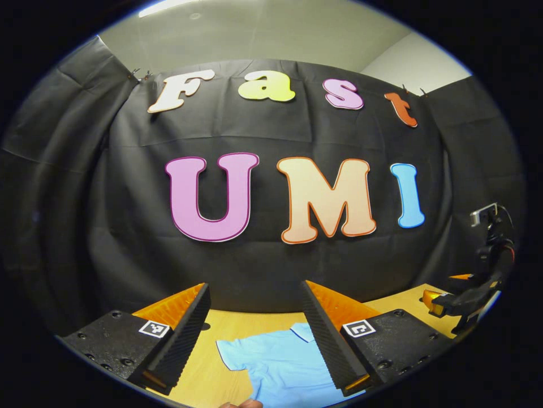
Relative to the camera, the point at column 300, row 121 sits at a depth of 63.5 cm.
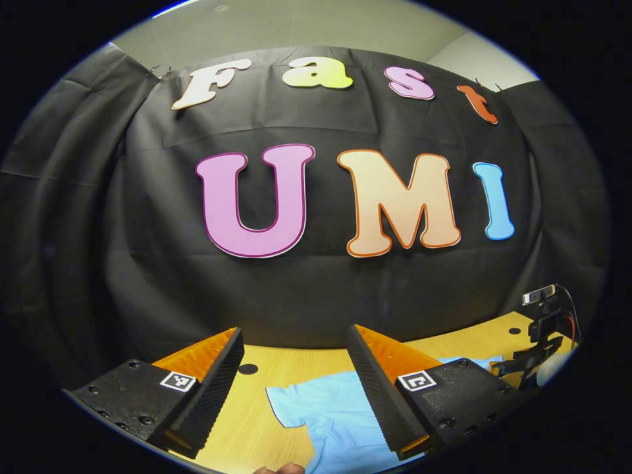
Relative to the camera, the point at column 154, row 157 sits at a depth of 50.6 cm.
